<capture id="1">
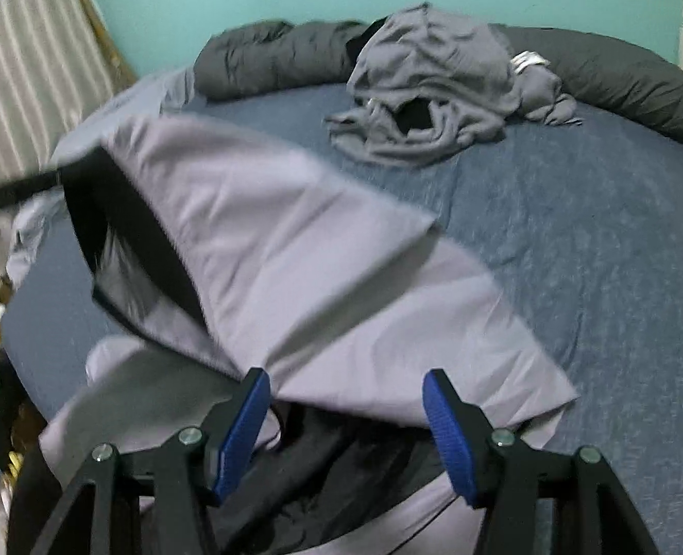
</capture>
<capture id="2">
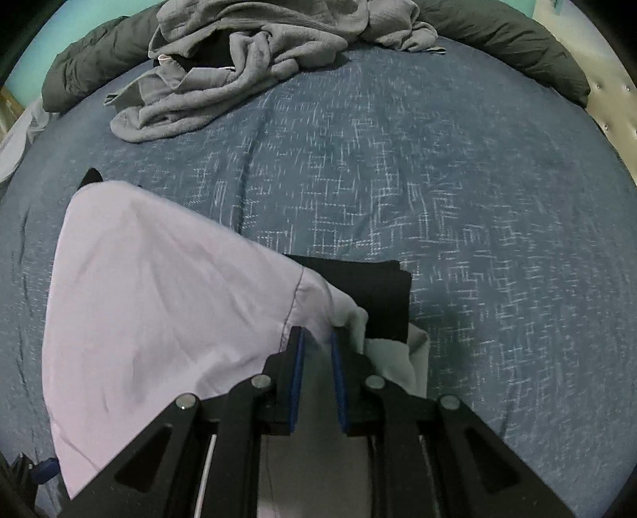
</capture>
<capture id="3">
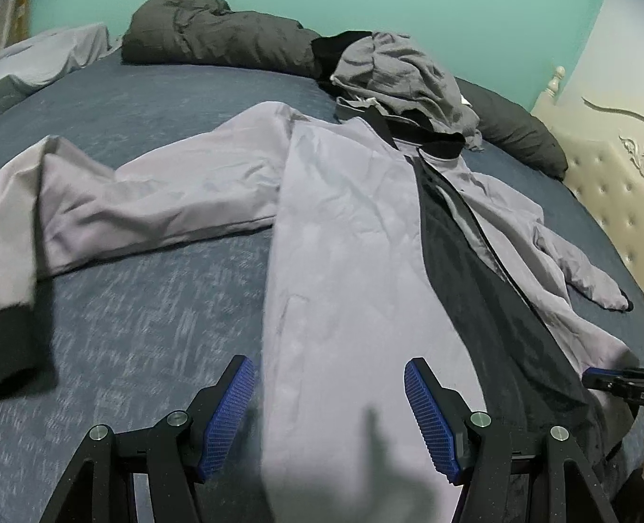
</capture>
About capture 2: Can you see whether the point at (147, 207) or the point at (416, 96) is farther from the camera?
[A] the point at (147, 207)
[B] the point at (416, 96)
B

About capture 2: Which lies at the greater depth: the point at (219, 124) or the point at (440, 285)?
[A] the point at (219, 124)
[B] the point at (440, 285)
A

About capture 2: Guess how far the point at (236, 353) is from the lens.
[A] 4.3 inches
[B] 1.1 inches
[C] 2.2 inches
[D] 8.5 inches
A

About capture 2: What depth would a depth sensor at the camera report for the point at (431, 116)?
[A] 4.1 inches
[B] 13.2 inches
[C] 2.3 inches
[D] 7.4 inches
D

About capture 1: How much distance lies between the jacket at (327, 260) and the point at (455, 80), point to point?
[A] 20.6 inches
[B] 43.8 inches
A

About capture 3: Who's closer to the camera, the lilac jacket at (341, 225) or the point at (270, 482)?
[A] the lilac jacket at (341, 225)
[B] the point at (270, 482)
B

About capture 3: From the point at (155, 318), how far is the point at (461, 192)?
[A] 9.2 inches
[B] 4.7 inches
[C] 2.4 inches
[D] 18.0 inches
D

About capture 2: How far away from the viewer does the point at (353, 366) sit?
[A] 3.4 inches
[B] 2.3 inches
A

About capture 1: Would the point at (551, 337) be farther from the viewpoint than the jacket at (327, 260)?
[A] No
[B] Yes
B

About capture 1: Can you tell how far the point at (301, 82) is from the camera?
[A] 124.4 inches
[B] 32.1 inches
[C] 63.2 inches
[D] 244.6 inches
B

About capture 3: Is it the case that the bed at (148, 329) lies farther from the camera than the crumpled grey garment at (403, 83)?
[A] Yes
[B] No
B

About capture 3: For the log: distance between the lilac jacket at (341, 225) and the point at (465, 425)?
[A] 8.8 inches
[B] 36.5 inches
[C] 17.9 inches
A

